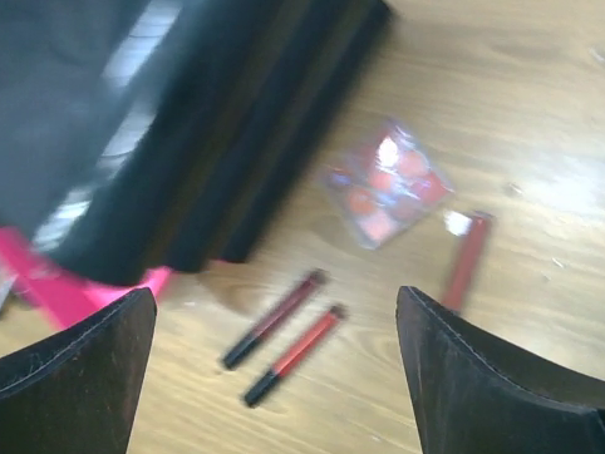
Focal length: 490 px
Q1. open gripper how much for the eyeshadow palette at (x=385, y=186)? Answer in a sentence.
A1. I'd estimate 0.069 m.

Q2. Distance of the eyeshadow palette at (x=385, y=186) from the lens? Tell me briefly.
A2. Around 0.336 m.

